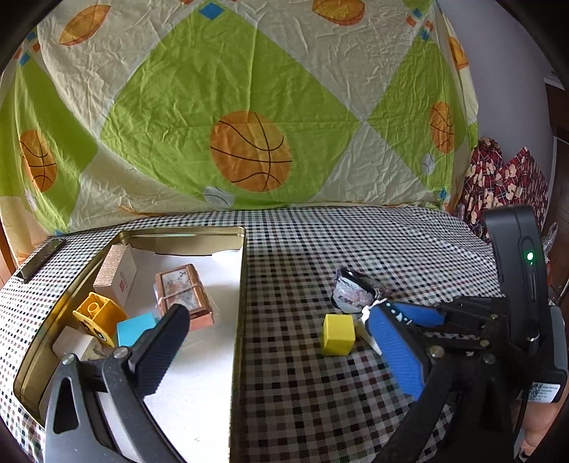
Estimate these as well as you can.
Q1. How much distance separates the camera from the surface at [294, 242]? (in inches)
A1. Roughly 14.0 inches.

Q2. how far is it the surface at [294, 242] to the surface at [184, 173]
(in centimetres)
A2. It's about 24.3 centimetres.

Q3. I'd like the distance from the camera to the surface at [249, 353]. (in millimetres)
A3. Approximately 177 millimetres.

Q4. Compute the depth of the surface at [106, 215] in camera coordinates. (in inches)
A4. Somewhere near 14.5 inches.

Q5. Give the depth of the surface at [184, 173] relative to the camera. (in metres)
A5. 0.373 metres, roughly.

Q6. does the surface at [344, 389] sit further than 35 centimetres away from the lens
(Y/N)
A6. N

